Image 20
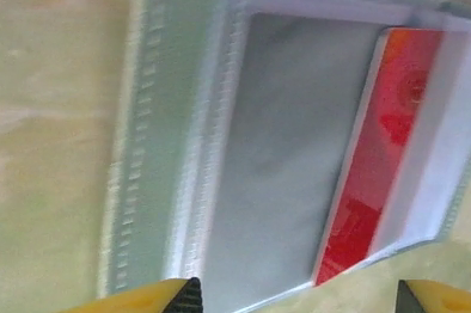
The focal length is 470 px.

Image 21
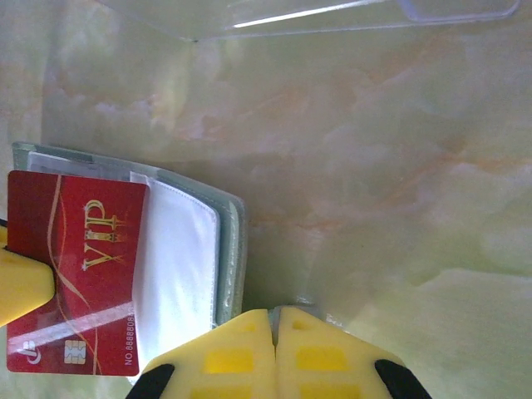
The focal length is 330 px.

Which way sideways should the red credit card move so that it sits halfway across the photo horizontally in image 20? left
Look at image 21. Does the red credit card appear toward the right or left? left
